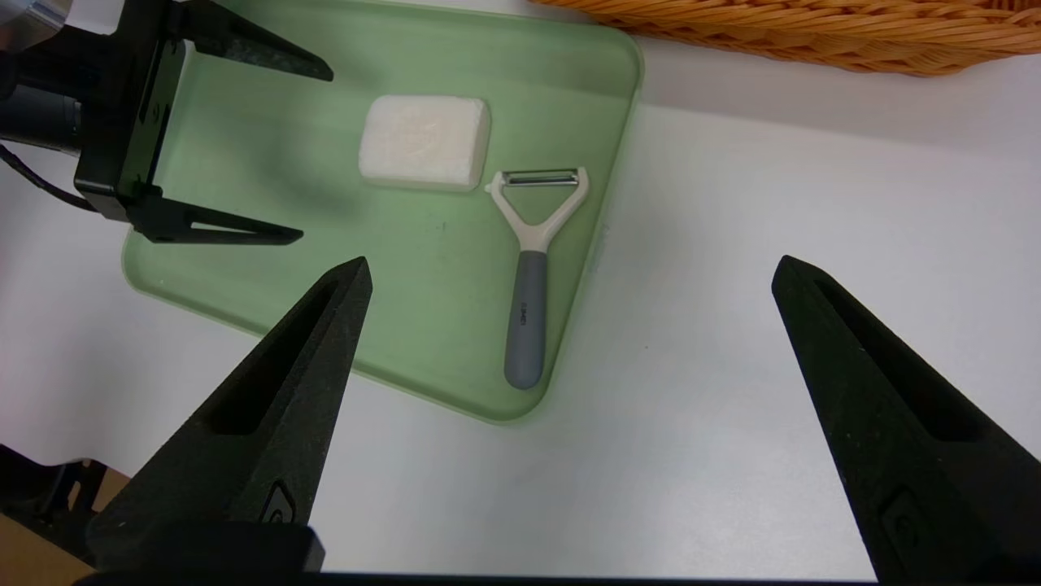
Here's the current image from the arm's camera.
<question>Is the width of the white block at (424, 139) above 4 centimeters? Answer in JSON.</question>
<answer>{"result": true}</answer>
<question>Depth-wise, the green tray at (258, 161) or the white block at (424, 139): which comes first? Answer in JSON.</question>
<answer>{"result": "white block"}</answer>
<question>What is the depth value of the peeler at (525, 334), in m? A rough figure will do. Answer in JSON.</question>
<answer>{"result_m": 0.32}</answer>
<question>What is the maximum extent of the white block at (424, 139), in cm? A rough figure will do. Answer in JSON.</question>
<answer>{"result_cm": 9}</answer>
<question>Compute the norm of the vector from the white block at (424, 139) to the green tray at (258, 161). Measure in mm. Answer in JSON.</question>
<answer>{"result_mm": 164}</answer>
